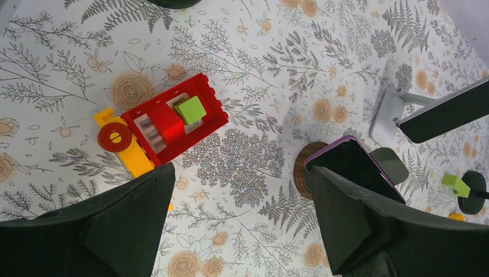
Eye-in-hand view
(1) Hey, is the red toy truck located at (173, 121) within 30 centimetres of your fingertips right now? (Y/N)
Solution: Y.
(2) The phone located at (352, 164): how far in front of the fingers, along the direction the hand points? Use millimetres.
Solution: 89
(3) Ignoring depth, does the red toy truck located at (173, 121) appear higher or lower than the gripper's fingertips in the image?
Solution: Higher.
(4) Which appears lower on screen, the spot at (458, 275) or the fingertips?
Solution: The spot at (458, 275).
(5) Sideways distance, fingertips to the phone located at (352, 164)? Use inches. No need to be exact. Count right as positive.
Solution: +5
